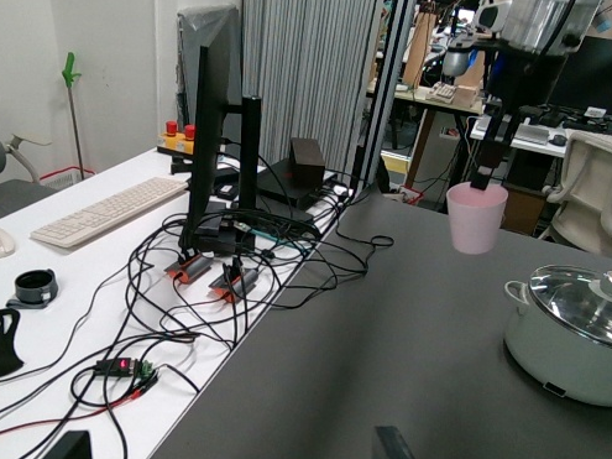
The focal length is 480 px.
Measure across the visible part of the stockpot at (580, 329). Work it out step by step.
Real size ≈ 23.5 cm
Opposite edges: (580, 269), (580, 400)
Apparent size = 400 - 269 = 131 px
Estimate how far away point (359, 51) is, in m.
2.329
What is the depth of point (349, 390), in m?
0.784
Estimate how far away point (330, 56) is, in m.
2.390
